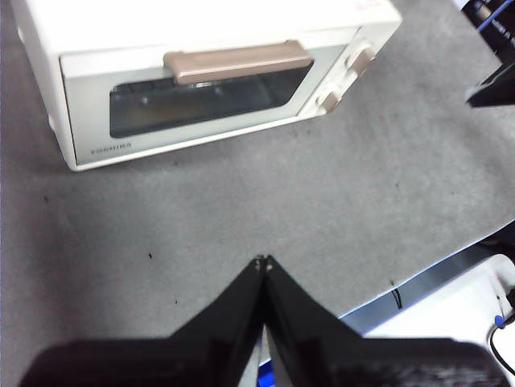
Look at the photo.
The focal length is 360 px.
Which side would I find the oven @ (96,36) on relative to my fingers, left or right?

left

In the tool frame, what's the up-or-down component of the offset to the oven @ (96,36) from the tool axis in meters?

up 0.084

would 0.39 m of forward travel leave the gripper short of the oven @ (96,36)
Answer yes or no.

No.

